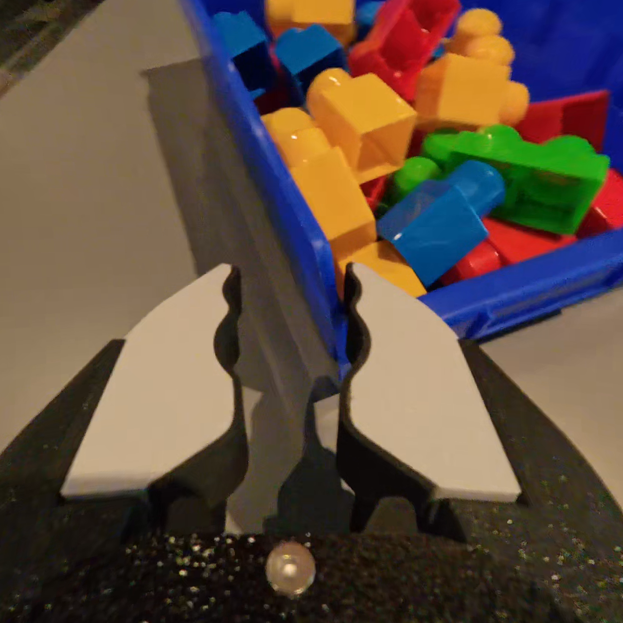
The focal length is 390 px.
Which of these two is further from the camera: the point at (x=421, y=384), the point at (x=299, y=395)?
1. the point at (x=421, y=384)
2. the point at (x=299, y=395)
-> 2.
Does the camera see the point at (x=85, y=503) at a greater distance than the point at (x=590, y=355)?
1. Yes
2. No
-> 2.
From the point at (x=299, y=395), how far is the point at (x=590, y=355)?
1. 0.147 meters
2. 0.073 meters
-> 1.
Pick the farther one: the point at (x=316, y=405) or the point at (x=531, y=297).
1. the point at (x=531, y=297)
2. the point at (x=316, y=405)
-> 2.
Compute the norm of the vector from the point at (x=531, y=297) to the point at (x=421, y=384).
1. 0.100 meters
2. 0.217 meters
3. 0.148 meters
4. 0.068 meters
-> 1.
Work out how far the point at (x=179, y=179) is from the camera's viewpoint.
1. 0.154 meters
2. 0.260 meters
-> 2.
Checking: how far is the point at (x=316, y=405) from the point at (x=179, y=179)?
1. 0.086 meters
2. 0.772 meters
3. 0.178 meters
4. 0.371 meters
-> 3.
